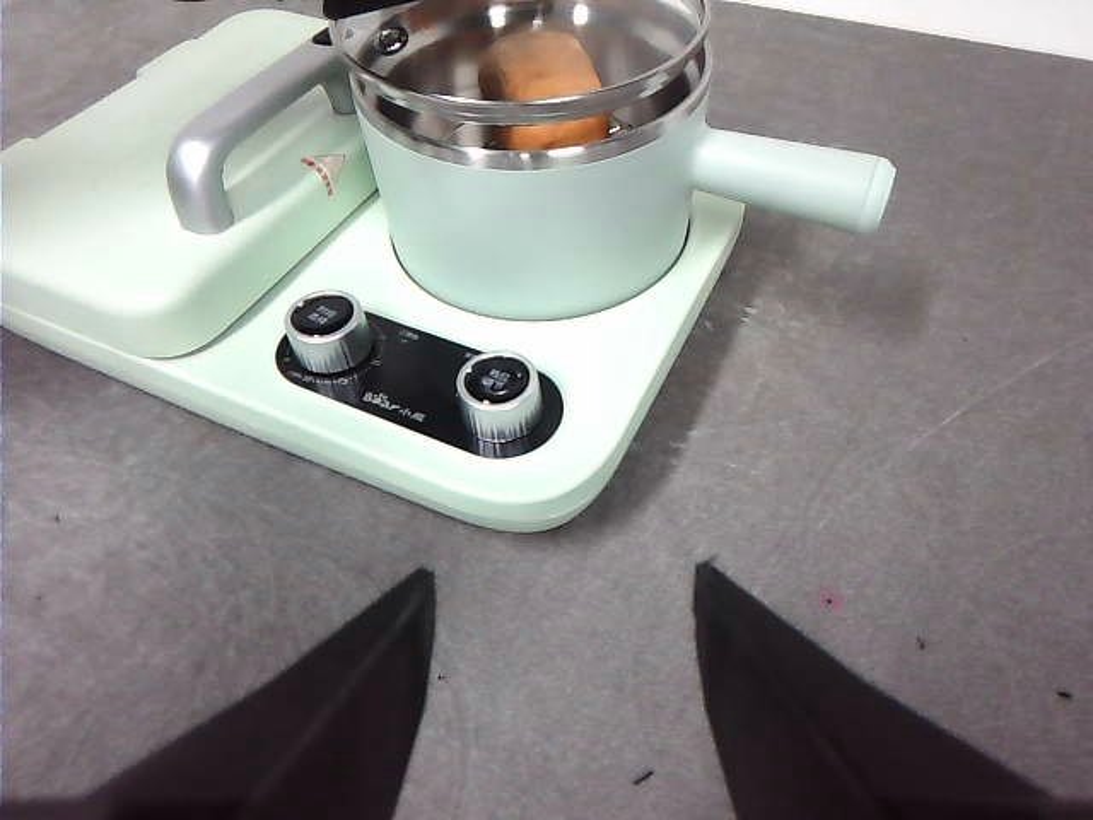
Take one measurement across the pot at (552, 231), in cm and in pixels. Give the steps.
Physical size ≈ 21.4 cm
Edges: (371, 159), (885, 159)
Apparent size = 885 - 371 = 514 px
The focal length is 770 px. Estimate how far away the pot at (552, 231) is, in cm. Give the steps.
Distance = focal length · physical size / apparent size = 770 · 21.4 / 514 = 32.1 cm
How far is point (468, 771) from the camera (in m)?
0.282
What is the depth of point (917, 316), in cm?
42.6
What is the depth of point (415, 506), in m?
0.356
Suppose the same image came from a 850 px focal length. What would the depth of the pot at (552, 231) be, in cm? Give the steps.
Distance = focal length · physical size / apparent size = 850 · 21.4 / 514 = 35.4 cm
